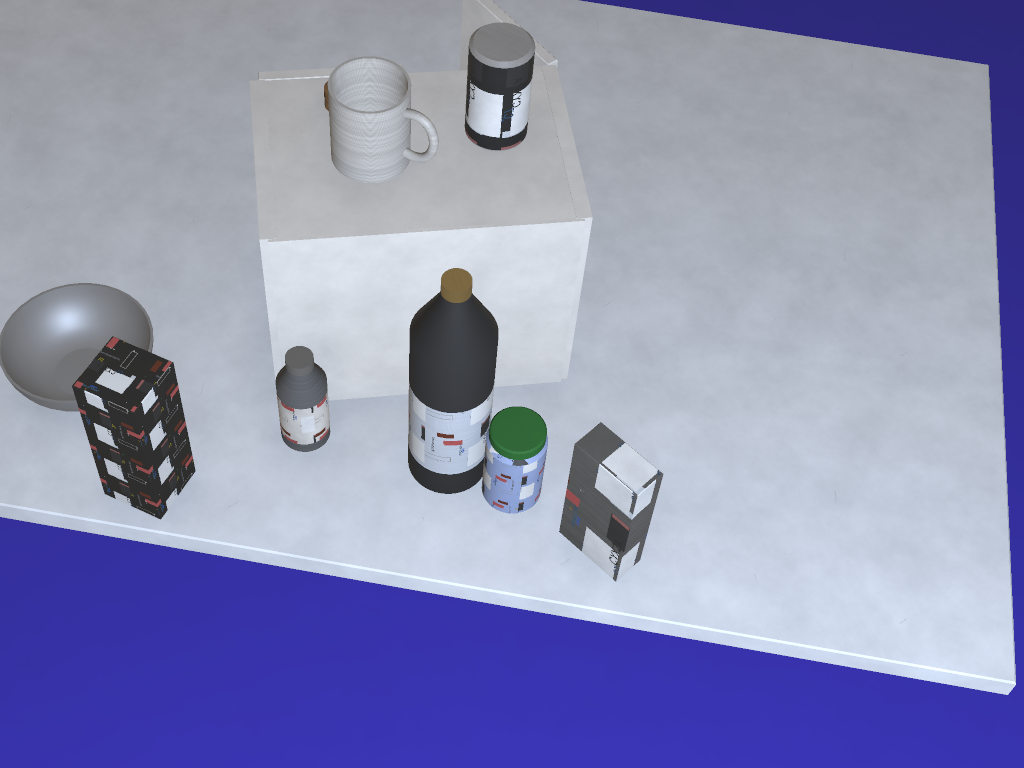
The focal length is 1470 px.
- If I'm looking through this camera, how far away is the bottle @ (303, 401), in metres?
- Approx. 1.55m
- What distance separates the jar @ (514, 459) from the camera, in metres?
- Approx. 1.51m
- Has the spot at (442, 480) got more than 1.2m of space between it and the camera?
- Yes
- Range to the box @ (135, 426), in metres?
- Approx. 1.43m
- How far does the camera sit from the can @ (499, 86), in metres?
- Approx. 1.46m
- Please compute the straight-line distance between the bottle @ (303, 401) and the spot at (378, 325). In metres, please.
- Approx. 0.11m
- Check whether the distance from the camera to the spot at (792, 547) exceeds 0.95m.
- Yes
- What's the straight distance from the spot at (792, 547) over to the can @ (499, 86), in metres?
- Approx. 0.59m
